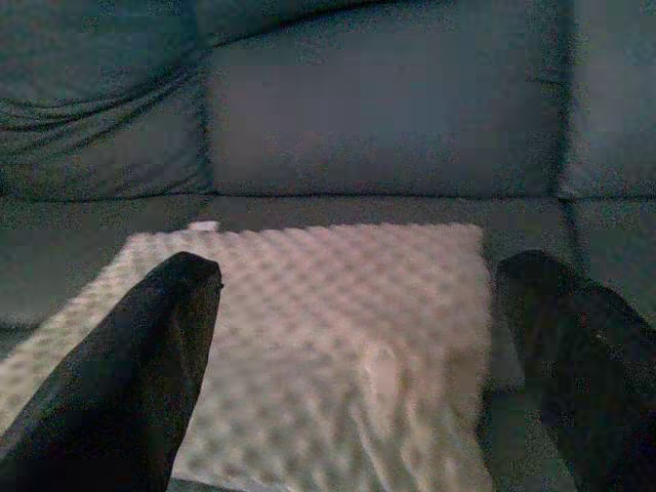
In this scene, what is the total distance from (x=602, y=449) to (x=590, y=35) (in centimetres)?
51.8

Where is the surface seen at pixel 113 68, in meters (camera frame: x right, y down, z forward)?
(-0.345, -0.279, 0.660)

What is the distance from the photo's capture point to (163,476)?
6.8 cm

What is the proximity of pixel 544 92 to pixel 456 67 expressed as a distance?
0.347 feet

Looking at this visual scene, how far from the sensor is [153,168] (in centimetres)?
70.9

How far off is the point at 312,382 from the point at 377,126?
1.216 feet

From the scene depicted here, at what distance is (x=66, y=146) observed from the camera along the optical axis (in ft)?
2.387

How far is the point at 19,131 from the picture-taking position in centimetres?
74.1

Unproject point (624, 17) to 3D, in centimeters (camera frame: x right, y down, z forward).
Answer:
(30.4, -23.1, 42.8)

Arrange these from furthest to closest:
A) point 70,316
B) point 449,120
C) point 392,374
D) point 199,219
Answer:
1. point 199,219
2. point 449,120
3. point 70,316
4. point 392,374

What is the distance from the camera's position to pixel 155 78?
67.6 centimetres

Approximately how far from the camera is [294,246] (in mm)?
411

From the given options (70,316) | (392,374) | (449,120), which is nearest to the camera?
(392,374)

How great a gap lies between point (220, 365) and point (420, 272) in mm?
175

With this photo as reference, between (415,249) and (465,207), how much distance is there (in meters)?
0.181

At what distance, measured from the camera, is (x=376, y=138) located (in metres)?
0.551

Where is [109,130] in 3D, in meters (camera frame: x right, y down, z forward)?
(-0.376, -0.191, 0.706)

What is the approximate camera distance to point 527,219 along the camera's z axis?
482 millimetres

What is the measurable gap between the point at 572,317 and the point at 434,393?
191mm

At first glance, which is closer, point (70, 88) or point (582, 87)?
point (582, 87)

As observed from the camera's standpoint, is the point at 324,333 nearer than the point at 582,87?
Yes

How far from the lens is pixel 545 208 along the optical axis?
1.621 feet

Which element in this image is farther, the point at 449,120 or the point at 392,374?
the point at 449,120
